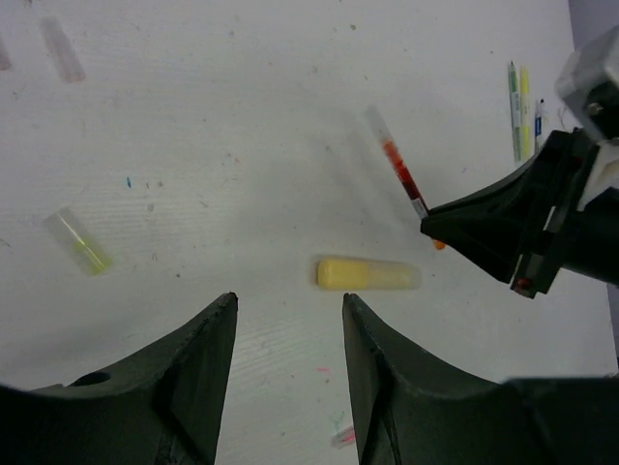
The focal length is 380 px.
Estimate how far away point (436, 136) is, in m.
0.41
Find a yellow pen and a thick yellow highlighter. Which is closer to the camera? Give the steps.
Yellow pen: pixel (525, 104), depth ~ 52.1 cm
Thick yellow highlighter: pixel (338, 273), depth ~ 29.1 cm
Depths: 29.1 < 52.1
Closer to the camera: thick yellow highlighter
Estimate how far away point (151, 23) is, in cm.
24.2
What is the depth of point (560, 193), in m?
0.22
